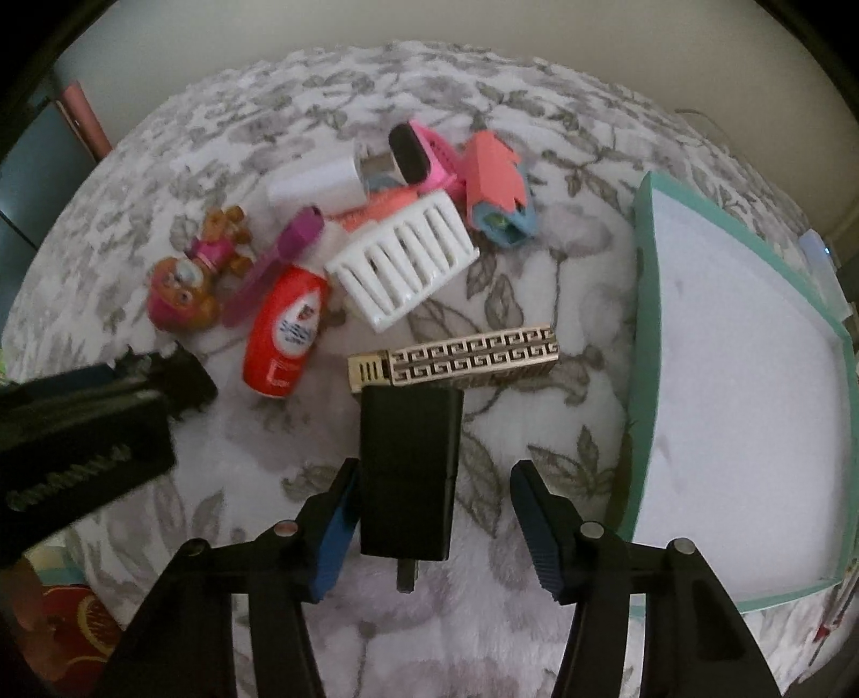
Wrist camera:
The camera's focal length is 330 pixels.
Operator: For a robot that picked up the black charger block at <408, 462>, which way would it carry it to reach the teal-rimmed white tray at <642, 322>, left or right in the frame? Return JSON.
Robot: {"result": "right"}
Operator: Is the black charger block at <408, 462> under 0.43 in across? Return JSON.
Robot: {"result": false}
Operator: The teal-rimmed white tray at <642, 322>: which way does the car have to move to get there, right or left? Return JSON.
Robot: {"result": "right"}
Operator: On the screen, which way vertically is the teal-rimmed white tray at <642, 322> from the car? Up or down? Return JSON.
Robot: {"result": "down"}
